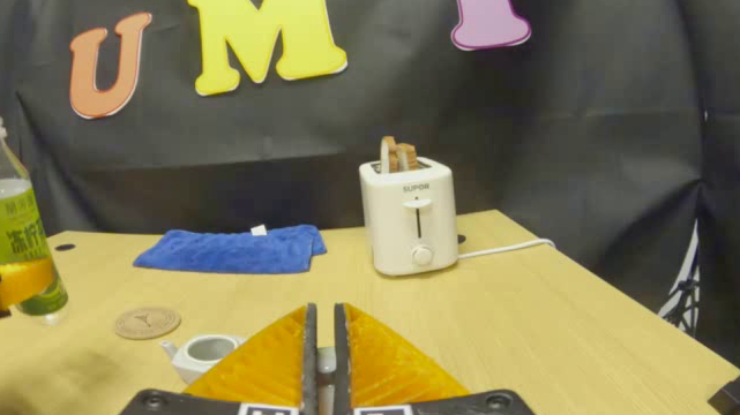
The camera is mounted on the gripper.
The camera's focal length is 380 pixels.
depth of the folded blue cloth near (233, 249)
Use cm.
Answer: Roughly 67.1 centimeters.
Work out which of the spot at pixel (507, 67) and the round brown coaster near (147, 322) is closer to the camera.
Answer: The round brown coaster near (147, 322).
Which of the spot at pixel (204, 114) and the spot at pixel (231, 330) is at the front, depth-wise?
Answer: The spot at pixel (231, 330).
how far the spot at pixel (507, 67) from the folded blue cloth near (233, 249)
Use cm.
Answer: Roughly 64.8 centimeters.
What distance separates the spot at pixel (158, 368) from the camera? Use cm.
Answer: Roughly 30.9 centimeters.
